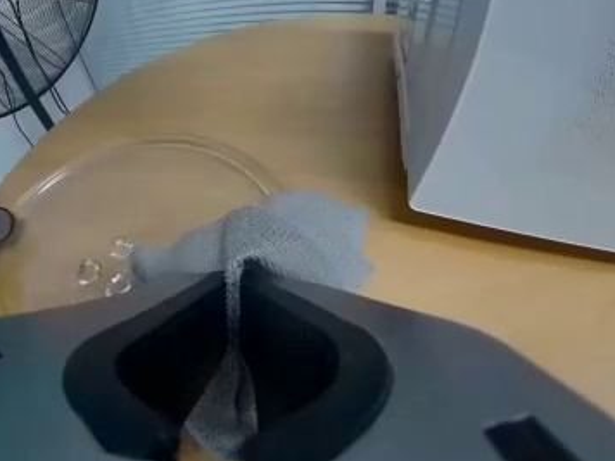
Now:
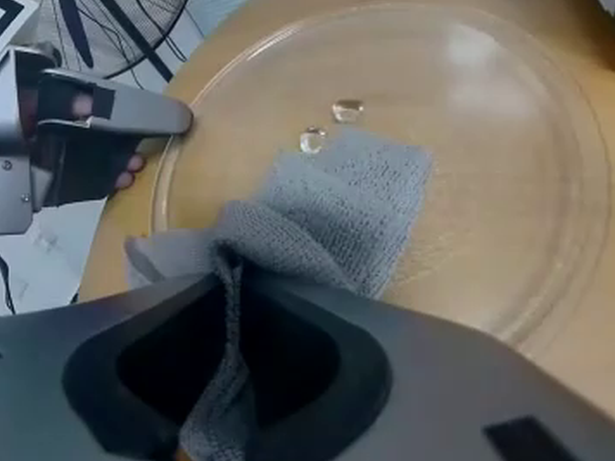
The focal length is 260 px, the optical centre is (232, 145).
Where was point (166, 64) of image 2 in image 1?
[48, 112]
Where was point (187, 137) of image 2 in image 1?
[6, 242]
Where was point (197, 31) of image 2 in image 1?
[90, 81]
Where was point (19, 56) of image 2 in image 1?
out of view
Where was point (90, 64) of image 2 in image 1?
out of view
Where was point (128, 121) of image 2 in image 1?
out of view
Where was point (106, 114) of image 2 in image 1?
out of view
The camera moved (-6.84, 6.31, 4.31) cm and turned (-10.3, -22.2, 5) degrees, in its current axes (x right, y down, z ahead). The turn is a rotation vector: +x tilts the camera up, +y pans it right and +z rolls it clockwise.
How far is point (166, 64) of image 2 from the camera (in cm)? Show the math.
In image 1: (48, 112)
Lens distortion: too large to triangulate
Estimated depth: about 92.5 cm
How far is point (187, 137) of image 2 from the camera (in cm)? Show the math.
In image 1: (6, 242)
Lens distortion: too large to triangulate
Estimated depth: about 20.5 cm
